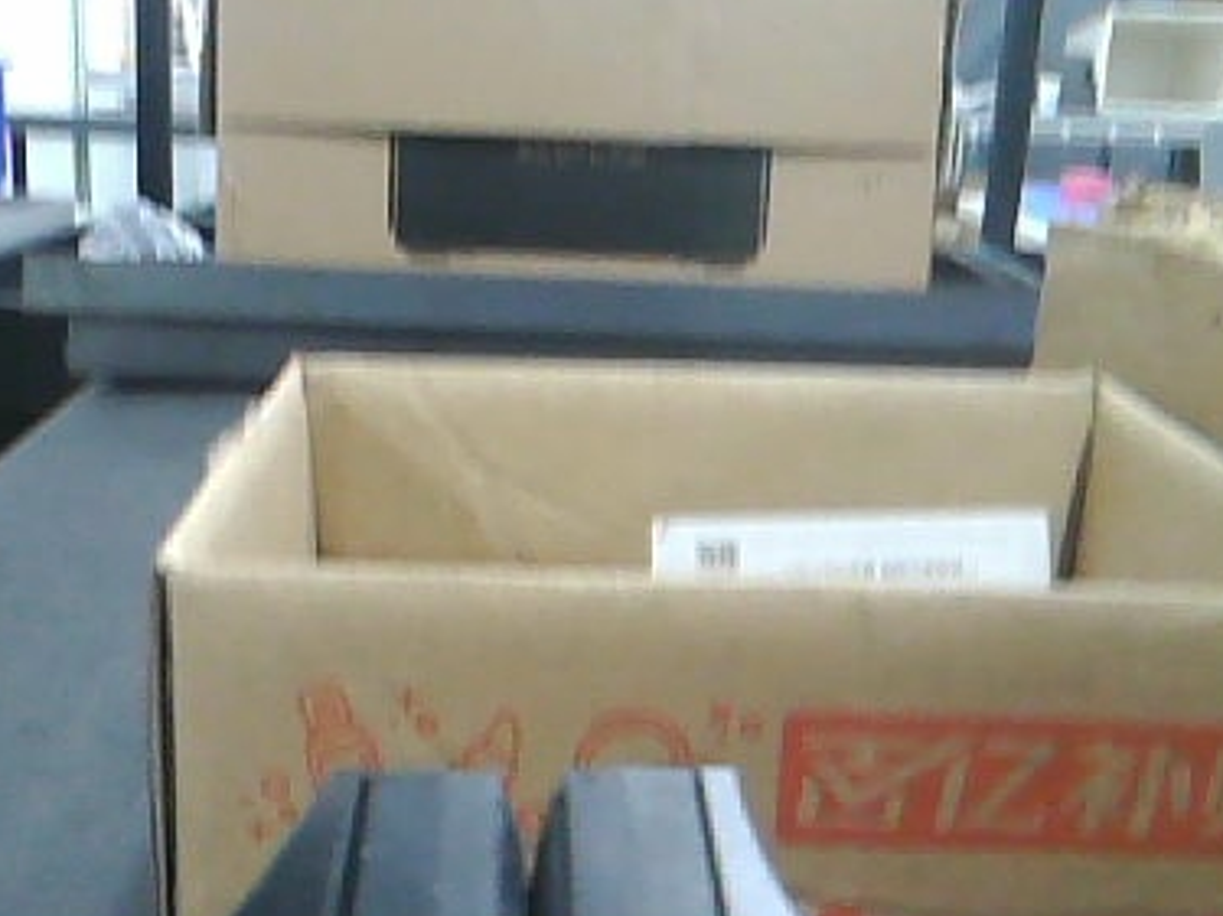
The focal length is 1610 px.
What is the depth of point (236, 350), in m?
1.005
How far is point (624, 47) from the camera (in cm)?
102.1
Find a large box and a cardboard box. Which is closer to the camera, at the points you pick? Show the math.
Large box: pixel (448, 96), depth: about 104.1 cm
Cardboard box: pixel (1084, 813), depth: about 25.9 cm
Depths: 25.9 < 104.1
Closer to the camera: cardboard box
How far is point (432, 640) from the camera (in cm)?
26.0
